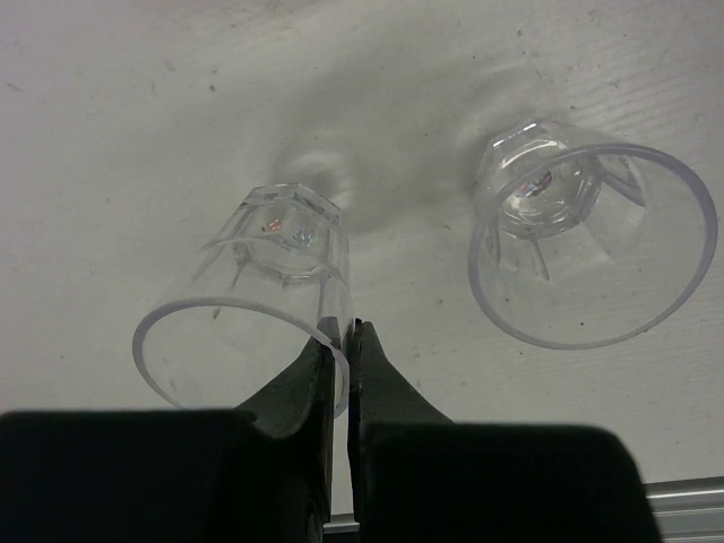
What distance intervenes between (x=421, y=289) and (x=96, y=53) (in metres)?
0.17

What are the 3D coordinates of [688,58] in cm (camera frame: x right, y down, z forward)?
(11.1, -7.6, 15.2)

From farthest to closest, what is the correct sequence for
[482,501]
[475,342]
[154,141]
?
[475,342]
[154,141]
[482,501]

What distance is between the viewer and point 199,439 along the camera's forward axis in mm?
34

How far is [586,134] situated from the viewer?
16.9 centimetres

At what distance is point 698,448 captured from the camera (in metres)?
0.25

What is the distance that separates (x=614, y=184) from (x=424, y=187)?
7.7 centimetres

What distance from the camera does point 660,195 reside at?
0.18m

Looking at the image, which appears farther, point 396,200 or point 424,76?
point 396,200

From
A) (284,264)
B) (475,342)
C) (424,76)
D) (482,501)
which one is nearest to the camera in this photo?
(482,501)

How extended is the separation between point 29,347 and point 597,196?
328 millimetres

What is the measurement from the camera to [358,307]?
22.4 cm

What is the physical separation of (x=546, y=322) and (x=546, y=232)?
0.163ft

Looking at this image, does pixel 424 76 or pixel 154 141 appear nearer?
pixel 424 76

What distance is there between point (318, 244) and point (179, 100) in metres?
0.09

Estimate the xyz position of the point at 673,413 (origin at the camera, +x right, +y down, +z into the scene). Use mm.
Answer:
(165, 75, 236)

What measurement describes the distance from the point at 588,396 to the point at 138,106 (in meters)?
0.26

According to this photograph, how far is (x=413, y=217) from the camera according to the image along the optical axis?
0.20m

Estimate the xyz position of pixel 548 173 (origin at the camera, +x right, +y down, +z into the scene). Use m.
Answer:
(0.072, -0.041, 0.177)

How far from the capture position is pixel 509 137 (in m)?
0.17

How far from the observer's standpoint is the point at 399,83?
0.550 ft

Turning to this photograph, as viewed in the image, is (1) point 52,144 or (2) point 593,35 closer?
(2) point 593,35

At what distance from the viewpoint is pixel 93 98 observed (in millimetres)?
185
